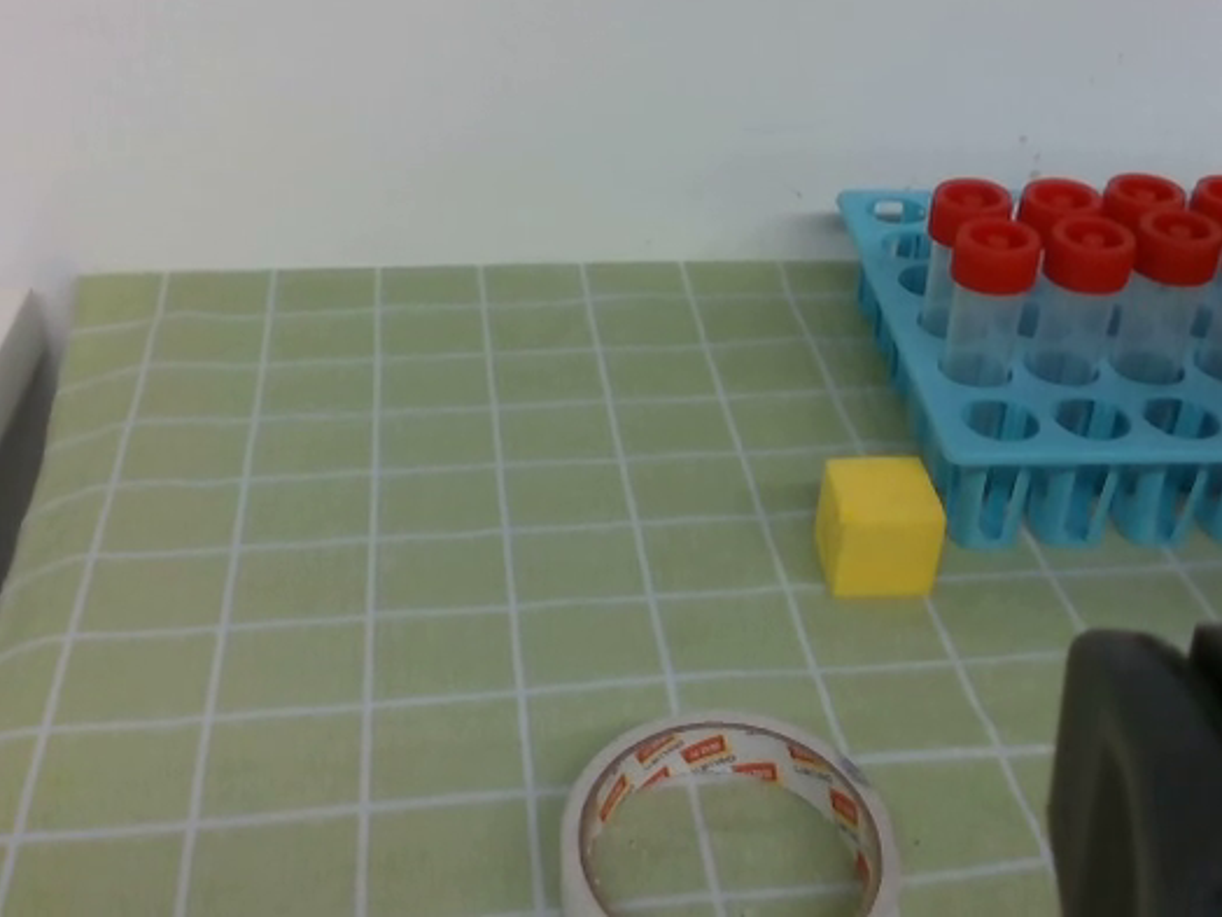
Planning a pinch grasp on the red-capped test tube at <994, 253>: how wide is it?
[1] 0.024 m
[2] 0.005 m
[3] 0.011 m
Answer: 1
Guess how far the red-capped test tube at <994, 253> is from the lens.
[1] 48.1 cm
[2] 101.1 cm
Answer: 1
